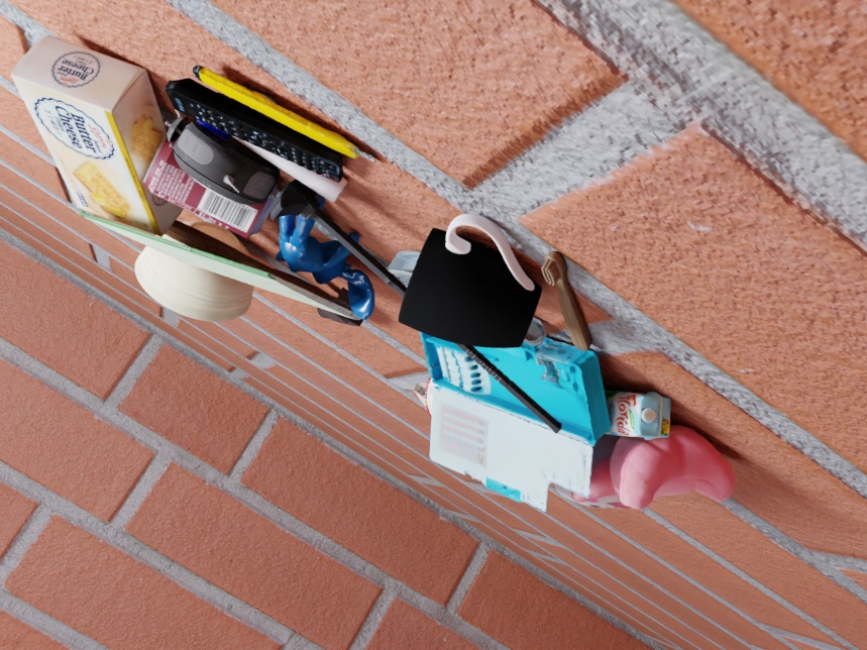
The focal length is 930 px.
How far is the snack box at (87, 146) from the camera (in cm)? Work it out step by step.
Opposite edges: (59, 39), (155, 233)
Actual span parallel to the image plane ≈ 21.1 cm
Apparent span = √((155 - 59)² + (233 - 39)²) = 216 px
Depth = focal length × actual span / apparent span = 930 × 21.1 / 216 = 90.8 cm
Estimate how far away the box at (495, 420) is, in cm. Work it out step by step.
Opposite edges: (430, 422), (610, 421)
Actual span parallel to the image plane ≈ 18.1 cm
Apparent span = √((610 - 430)² + (422 - 421)²) = 180 px
Depth = focal length × actual span / apparent span = 930 × 18.1 / 180 = 93.5 cm
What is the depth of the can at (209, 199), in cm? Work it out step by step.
Opposite edges: (150, 163), (267, 217)
Actual span parallel to the image plane ≈ 12.2 cm
Apparent span = √((267 - 150)² + (217 - 163)²) = 129 px
Depth = focal length × actual span / apparent span = 930 × 12.2 / 129 = 88.0 cm
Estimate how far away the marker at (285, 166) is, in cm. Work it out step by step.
Opposite edges: (237, 139), (345, 183)
Actual span parallel to the image plane ≈ 9.9 cm
Apparent span = √((345 - 237)² + (183 - 139)²) = 117 px
Depth = focal length × actual span / apparent span = 930 × 9.9 / 117 = 78.7 cm
